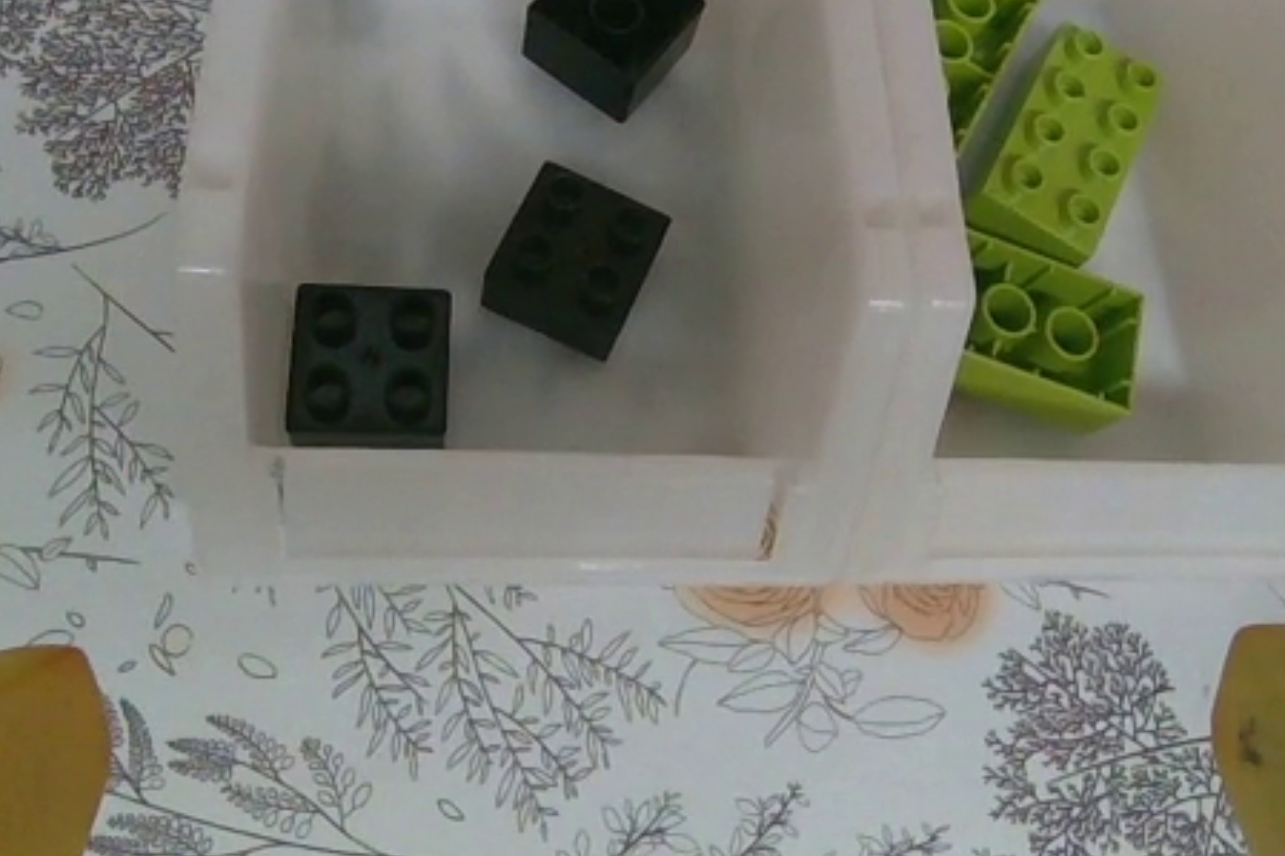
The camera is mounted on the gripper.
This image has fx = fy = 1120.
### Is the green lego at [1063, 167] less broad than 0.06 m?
yep

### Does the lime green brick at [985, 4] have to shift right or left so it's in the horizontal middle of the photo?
left

